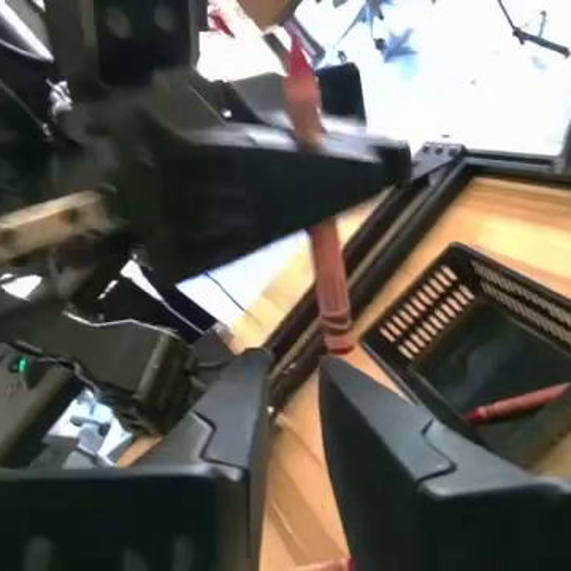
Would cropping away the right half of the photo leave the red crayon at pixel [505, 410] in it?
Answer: no
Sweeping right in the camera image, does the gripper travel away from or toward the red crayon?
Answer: toward
